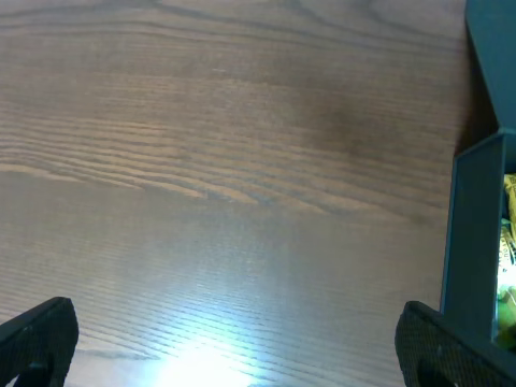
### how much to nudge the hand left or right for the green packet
24.8cm right

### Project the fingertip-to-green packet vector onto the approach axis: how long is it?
16.3cm

